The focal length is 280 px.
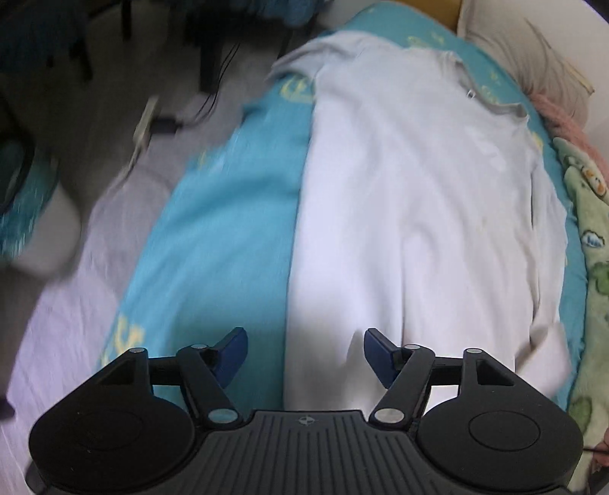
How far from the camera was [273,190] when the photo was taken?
21.4cm

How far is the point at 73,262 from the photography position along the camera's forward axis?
1.606ft

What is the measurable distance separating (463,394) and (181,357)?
9.2 centimetres

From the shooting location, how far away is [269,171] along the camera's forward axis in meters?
0.215

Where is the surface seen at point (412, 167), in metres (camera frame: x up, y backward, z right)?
(0.092, -0.244, 0.098)

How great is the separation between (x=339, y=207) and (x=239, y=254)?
82 mm

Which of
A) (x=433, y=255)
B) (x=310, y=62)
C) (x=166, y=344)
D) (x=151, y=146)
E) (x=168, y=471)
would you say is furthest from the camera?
(x=151, y=146)

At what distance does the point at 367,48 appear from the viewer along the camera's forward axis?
320mm

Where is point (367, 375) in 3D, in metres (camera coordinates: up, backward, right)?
(-0.072, -0.175, 0.039)

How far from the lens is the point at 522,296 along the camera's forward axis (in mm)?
236

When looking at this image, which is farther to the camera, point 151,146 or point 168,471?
point 151,146

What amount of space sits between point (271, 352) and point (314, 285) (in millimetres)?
52

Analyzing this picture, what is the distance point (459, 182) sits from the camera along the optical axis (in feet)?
0.850

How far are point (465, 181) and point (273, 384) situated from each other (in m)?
0.274

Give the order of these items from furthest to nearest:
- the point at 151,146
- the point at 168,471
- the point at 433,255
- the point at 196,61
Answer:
1. the point at 196,61
2. the point at 151,146
3. the point at 433,255
4. the point at 168,471

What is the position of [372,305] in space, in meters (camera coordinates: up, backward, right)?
(-0.028, -0.191, 0.044)

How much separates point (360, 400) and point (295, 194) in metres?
0.157

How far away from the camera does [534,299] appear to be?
24.4 cm

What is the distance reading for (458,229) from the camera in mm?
234

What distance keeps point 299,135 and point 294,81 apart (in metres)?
0.116

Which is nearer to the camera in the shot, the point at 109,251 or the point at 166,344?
the point at 166,344

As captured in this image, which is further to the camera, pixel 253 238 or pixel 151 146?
pixel 151 146

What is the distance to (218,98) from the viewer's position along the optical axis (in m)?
0.707
